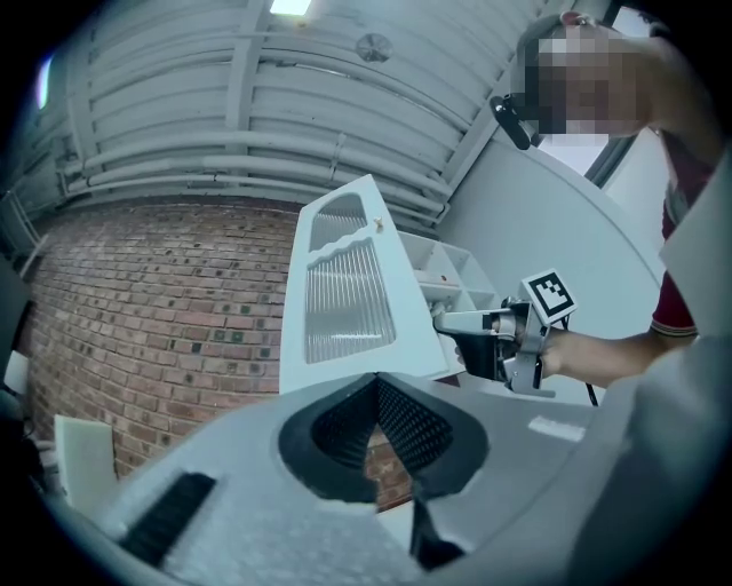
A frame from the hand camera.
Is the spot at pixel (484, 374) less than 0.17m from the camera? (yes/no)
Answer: no
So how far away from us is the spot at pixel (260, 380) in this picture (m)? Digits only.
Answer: 0.516
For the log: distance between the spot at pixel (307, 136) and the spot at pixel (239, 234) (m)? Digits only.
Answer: 0.964
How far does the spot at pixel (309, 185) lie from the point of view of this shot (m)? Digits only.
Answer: 1.081
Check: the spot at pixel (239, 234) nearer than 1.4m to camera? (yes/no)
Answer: yes
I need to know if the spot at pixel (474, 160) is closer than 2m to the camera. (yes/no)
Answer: yes
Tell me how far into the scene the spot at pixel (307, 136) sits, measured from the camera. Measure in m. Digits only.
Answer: 1.061
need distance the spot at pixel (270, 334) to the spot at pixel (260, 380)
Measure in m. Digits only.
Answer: 0.179
